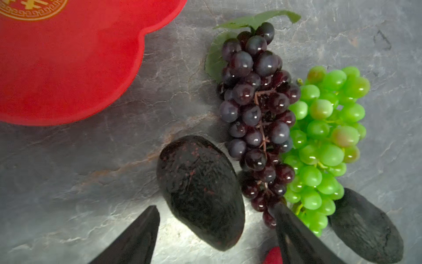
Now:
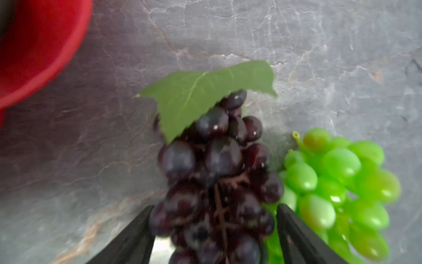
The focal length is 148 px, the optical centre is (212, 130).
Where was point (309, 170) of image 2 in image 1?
[314, 87]
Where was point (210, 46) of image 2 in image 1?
[237, 14]
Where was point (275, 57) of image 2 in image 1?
[281, 24]
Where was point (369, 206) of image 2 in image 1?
[352, 106]
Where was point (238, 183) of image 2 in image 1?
[270, 93]
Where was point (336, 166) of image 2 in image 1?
[330, 82]
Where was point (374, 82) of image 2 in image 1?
[352, 46]
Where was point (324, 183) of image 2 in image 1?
[323, 95]
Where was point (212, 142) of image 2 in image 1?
[260, 55]
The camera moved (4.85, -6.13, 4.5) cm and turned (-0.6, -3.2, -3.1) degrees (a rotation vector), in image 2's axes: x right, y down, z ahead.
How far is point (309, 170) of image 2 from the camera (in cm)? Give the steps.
Same point in image 1: (314, 87)
Lens distortion: small
Corrected for the turn = (314, 87) rotated by (0.6, 3.2, 3.1) degrees = (329, 90)
Parallax in y = 90 - 170 = -80 px
Pixels from centre = 90 - 130 = -40 px
Depth = (focal length * move down - pixels from centre * move ahead) / parallax = (148 * (-6.13) - (-40) * 4.5) / (-80) = (-907.24 - (-180)) / (-80) = -727.24 / (-80) = 9.1 cm
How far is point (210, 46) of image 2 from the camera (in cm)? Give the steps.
Same point in image 1: (237, 14)
Lens distortion: small, but non-square pixels can throw off triangulation
Depth ≈ 12.7 cm
